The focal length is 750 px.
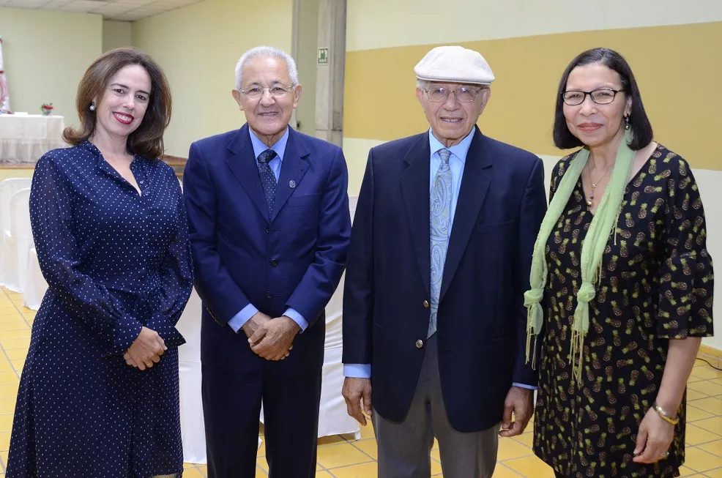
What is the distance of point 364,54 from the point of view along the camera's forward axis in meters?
9.85

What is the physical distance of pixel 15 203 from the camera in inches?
252

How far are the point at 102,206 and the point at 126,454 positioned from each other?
0.74 m

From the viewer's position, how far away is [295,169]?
97.7 inches

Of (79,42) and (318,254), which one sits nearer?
(318,254)

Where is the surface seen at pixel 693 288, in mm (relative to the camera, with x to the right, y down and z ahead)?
(792, 117, 1786)

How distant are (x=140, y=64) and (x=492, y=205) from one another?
3.79 feet

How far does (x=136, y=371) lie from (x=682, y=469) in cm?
281

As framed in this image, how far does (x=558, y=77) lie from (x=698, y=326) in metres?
5.33

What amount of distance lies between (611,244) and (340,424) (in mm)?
2334

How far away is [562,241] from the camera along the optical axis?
1950mm

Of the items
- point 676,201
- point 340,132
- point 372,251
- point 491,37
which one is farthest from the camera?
point 340,132

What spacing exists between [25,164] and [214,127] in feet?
12.0

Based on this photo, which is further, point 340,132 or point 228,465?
point 340,132

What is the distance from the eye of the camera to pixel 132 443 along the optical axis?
88.8 inches

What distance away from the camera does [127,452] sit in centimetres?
223

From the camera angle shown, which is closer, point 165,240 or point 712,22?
point 165,240

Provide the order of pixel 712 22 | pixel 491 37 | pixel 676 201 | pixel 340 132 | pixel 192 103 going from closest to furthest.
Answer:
pixel 676 201 < pixel 712 22 < pixel 491 37 < pixel 340 132 < pixel 192 103

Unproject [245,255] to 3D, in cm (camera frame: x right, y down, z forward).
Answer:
(-37, 5, 241)

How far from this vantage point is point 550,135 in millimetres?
6438

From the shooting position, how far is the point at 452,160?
2.14 metres

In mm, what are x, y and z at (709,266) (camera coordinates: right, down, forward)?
(854, 68, 1832)

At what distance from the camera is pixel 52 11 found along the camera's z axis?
688 inches
